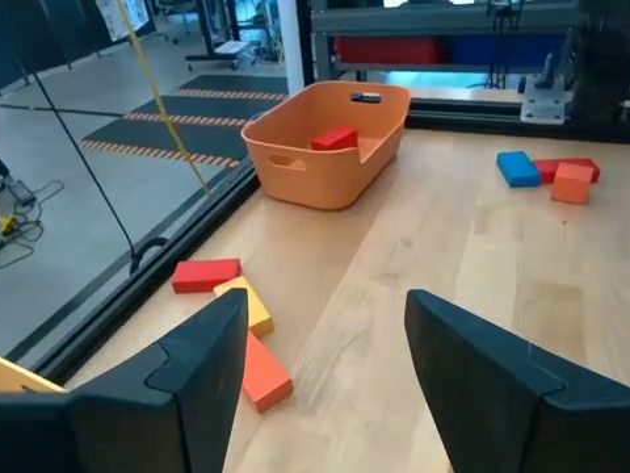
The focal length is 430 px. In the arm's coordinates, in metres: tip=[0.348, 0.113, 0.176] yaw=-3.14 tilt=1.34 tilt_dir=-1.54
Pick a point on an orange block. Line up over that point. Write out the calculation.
Orange block: at (571, 181)
Going straight down, the gripper lands: below the image
Error right in the image ≈ 0.255 m
Error up in the image ≈ 0.302 m
Image right, in the arm's axes = (cos(yaw), sin(yaw)) = (cos(-3.14), sin(-3.14)) = (-1.000, -0.002)
Image up, in the arm's axes = (-sin(yaw), cos(yaw)) = (0.002, -1.000)
Move = error right × image right + error up × image up = 0.255 × (-1.000, -0.002) + 0.302 × (0.002, -1.000) = (-0.254, -0.303) m
Target = tip + move = (0.348, 0.113) + (-0.254, -0.303) = (0.094, -0.190) m
Distance to move = √((-0.254)² + (-0.303)²) = 0.395 m
Lined up to begin with (within 0.02 m)? 0.395 ≥ 0.02, so no
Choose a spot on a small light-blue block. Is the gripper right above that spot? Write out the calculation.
Small light-blue block: at (519, 171)
Going straight down, the gripper lands: below the image
Error right in the image ≈ 0.227 m
Error up in the image ≈ 0.351 m
Image right, in the arm's axes = (cos(yaw), sin(yaw)) = (cos(-3.14), sin(-3.14)) = (-1.000, -0.002)
Image up, in the arm's axes = (-sin(yaw), cos(yaw)) = (0.002, -1.000)
Move = error right × image right + error up × image up = 0.227 × (-1.000, -0.002) + 0.351 × (0.002, -1.000) = (-0.226, -0.351) m
Target = tip + move = (0.348, 0.113) + (-0.226, -0.351) = (0.122, -0.238) m
Distance to move = √((-0.226)² + (-0.351)²) = 0.417 m
Lined up (within 0.02 m)? 0.417 ≥ 0.02, so no
